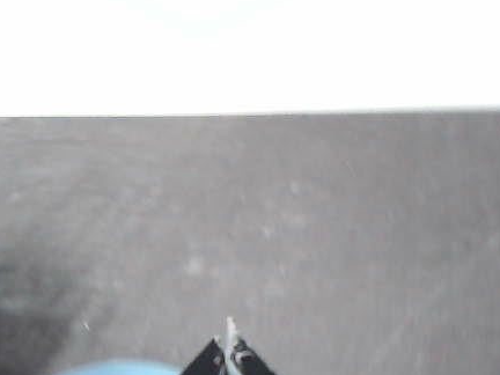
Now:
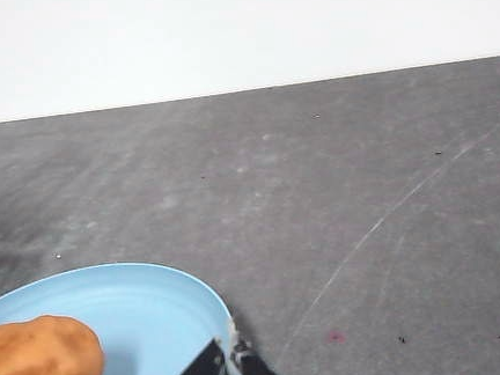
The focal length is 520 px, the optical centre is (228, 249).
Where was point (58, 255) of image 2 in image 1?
[86, 323]
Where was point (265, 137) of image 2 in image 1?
[294, 187]
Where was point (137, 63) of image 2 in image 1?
[168, 75]
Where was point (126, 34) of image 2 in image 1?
[160, 46]
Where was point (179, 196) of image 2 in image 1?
[206, 258]
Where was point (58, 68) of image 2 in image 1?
[88, 73]
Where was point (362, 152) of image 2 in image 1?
[391, 227]
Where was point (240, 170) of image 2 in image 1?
[266, 232]
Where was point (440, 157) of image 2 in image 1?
[468, 250]
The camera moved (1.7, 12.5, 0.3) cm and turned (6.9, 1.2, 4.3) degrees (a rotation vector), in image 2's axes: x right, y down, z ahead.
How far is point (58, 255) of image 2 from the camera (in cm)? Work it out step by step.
Same point in image 1: (86, 323)
Lens distortion: small
Without the rotation = (86, 323) rotated by (-6.9, -1.2, -4.3) degrees = (79, 400)
Parallax in y = 400 − 255 = 145 px
Pixels from centre = 400 − 249 = 151 px
Depth = (focal length × move down − pixels from centre × move ahead) ÷ parallax = (520 × 12.5 − 151 × 0.3) ÷ 145 = (6500 − 45.3) ÷ 145 = 6454.7 ÷ 145 = 44.5 cm
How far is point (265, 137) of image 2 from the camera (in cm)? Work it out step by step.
Same point in image 1: (294, 187)
Lens distortion: small
Without the rotation = (294, 187) rotated by (-6.9, -1.2, -4.3) degrees = (280, 246)
Parallax in y = 246 − 137 = 109 px
Pixels from centre = 246 − 249 = -3 px
Depth = (focal length × move down − pixels from centre × move ahead) ÷ parallax = (520 × 12.5 − (-3) × 0.3) ÷ 109 = (6500 − (-0.9)) ÷ 109 = 6500.9 ÷ 109 = 59.6 cm
